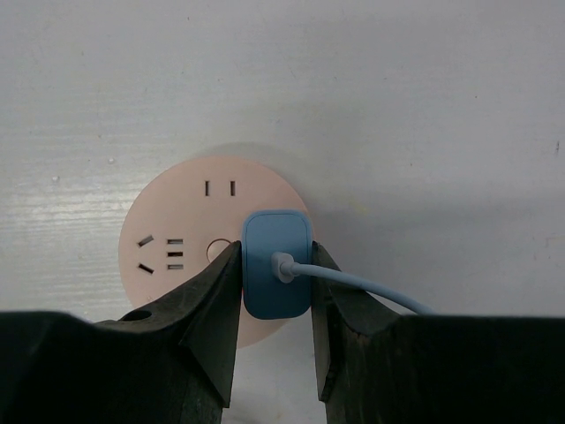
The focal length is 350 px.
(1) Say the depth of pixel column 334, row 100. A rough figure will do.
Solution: 8 inches
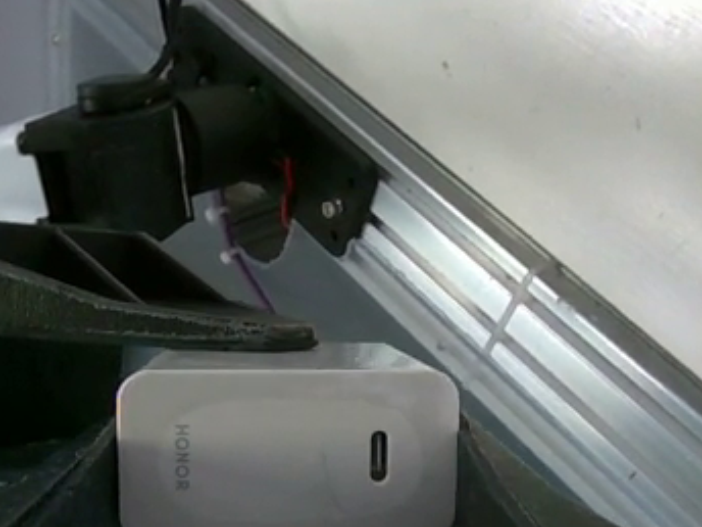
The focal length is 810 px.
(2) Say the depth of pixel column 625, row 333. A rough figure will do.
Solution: 15 inches
